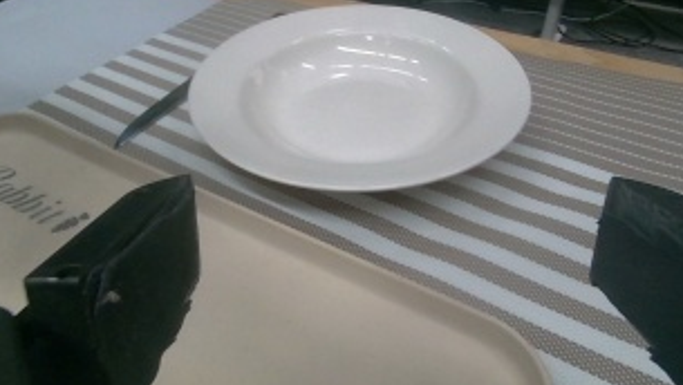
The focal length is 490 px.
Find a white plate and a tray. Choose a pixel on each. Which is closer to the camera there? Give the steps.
White plate: pixel (354, 97), depth: about 34.4 cm
Tray: pixel (321, 354), depth: about 20.7 cm
Compare the depths: 20.7 < 34.4
Closer: tray
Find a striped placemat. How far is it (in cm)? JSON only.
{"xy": [484, 236], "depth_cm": 25.5}
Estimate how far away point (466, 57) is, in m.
0.339
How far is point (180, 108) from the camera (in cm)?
35.0
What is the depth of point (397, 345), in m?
0.209
